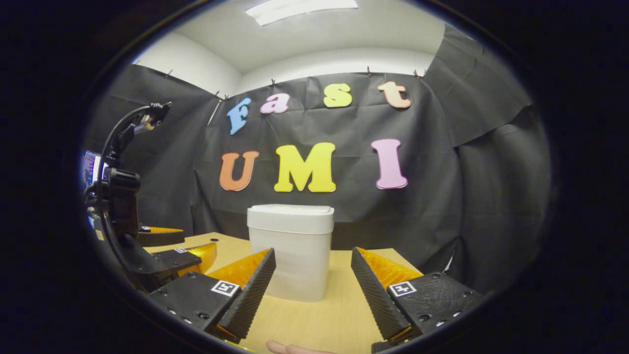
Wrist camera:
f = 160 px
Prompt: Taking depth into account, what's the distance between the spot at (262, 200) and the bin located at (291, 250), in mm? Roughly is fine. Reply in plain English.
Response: The distance is about 653 millimeters.

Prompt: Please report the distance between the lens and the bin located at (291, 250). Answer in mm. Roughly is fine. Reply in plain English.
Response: 306 millimeters or so.

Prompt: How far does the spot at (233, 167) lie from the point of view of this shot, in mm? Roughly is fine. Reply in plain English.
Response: It's roughly 978 millimeters from the lens.

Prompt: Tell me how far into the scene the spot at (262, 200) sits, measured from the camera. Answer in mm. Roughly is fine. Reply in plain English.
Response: Around 899 millimeters.

